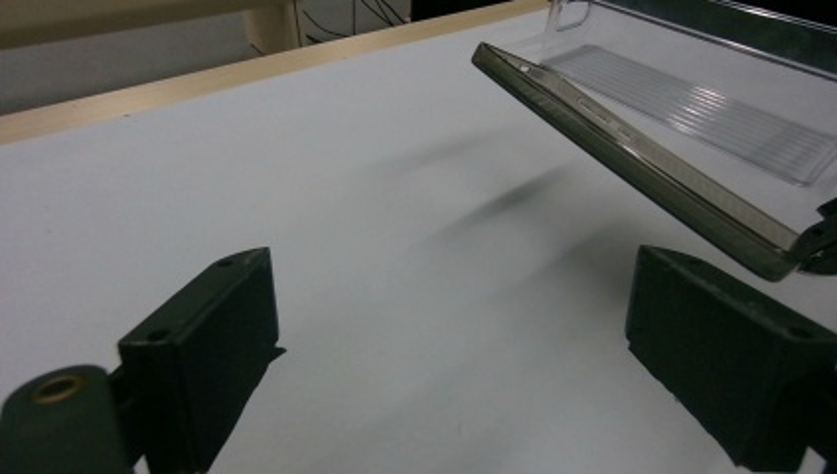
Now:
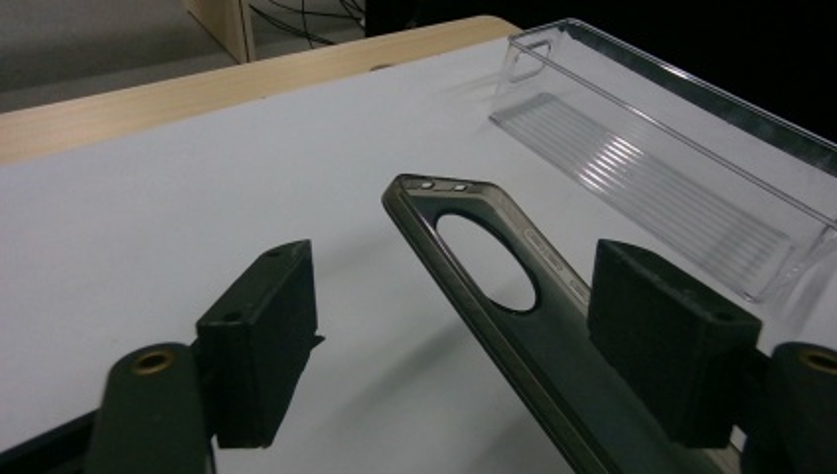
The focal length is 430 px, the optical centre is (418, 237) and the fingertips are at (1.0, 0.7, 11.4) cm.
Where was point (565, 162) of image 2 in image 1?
[611, 92]
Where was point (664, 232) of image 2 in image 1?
[710, 139]
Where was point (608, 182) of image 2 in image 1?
[654, 104]
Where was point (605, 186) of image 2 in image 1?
[650, 107]
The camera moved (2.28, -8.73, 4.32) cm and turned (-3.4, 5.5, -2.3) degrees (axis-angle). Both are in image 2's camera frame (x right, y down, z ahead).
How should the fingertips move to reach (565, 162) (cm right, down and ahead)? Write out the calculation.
Match in image 1: (611, 92)
Lens distortion: small
With the camera's turn undone = (611, 92) rotated by (3.4, -5.5, 2.3) degrees = (573, 76)
Parallax in y = 76 − 162 = -86 px
Pixels from centre = 76 − 237 = -161 px
Depth = (focal length × move down − pixels from centre × move ahead) / parallax = (430 × (-8.73) − (-161) × 4.32) / (-86) = (-3753.9 − (-695.52)) / (-86) = -3058.38 / (-86) = 35.6 cm
Right of the camera = (x − centre x) × depth / focal length = (565 − 418) × 35.6 / 430 = 12.2 cm
Down from the camera = (y − centre y) × depth / focal length = (162 − 237) × 35.6 / 430 = -6.2 cm
From the fingertips = (right, down, depth) − fingertips = (12.2, -6.2, 35.6) − (1.0, 0.7, 11.4) = (11.2, -6.9, 24.2) cm
Between the fingers? no
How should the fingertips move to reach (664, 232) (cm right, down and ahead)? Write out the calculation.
Match in image 1: (710, 139)
Lens distortion: small
With the camera's turn undone = (710, 139) rotated by (3.4, -5.5, 2.3) degrees = (661, 129)
Parallax in y = 129 − 232 = -103 px
Pixels from centre = 129 − 237 = -108 px
Depth = (focal length × move down − pixels from centre × move ahead) / parallax = (430 × (-8.73) − (-108) × 4.32) / (-103) = (-3753.9 − (-466.56)) / (-103) = -3287.34 / (-103) = 31.9 cm
Right of the camera = (x − centre x) × depth / focal length = (664 − 418) × 31.9 / 430 = 18.2 cm
Down from the camera = (y − centre y) × depth / focal length = (232 − 237) × 31.9 / 430 = -0.4 cm
From the fingertips = (right, down, depth) − fingertips = (18.2, -0.4, 31.9) − (1.0, 0.7, 11.4) = (17.2, -1.1, 20.5) cm
Between the fingers? no
